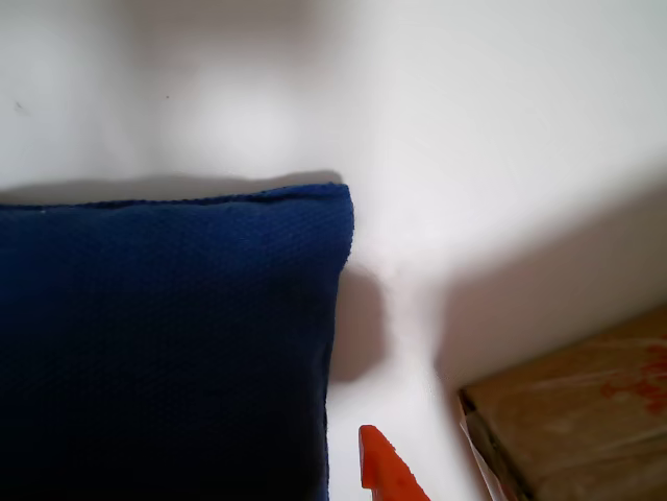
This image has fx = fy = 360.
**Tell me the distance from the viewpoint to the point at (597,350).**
Roughly 8.3 centimeters.

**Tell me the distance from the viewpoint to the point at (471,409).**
Roughly 8.3 centimeters.

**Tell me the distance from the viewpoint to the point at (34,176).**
Roughly 7.7 centimeters.

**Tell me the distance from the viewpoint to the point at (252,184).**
Roughly 7.9 centimeters.

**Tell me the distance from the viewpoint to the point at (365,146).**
Roughly 7.8 centimeters.

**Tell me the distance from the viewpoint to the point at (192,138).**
Roughly 7.6 centimeters.

